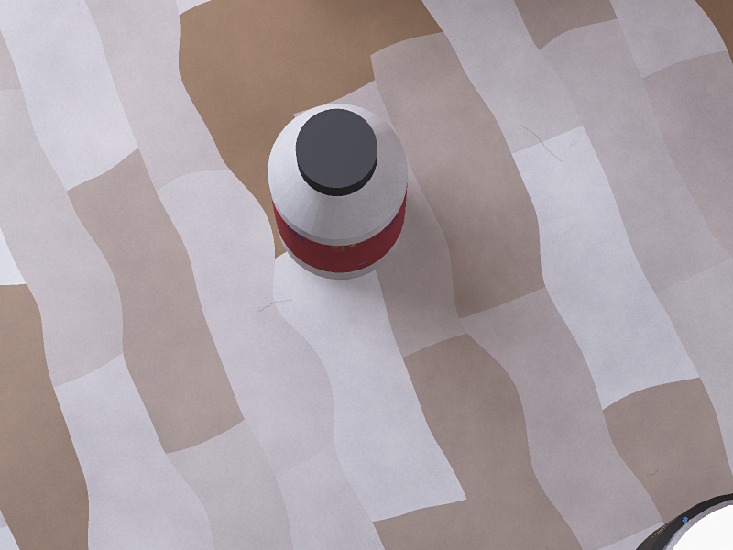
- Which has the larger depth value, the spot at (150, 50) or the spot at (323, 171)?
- Looks like the spot at (150, 50).
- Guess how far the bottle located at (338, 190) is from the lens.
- It's roughly 78.6cm from the lens.
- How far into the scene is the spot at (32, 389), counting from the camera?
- It's roughly 88.0cm from the lens.
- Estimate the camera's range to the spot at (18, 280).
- Roughly 88.9cm.
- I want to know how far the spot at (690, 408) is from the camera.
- Estimated at 87.8cm.
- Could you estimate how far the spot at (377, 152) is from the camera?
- It's roughly 80.1cm from the lens.
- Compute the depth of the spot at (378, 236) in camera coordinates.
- Depth: 83.2cm.
